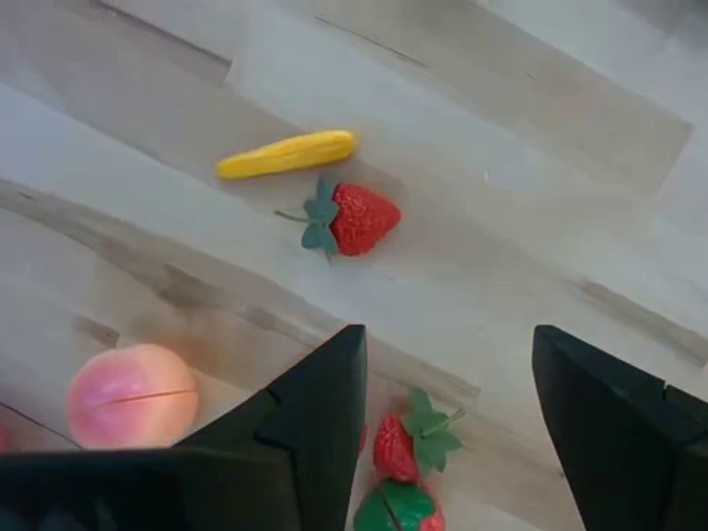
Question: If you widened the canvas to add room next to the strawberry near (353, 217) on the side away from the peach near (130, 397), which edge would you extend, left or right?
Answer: Right.

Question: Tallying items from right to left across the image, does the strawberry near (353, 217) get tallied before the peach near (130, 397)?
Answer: Yes.

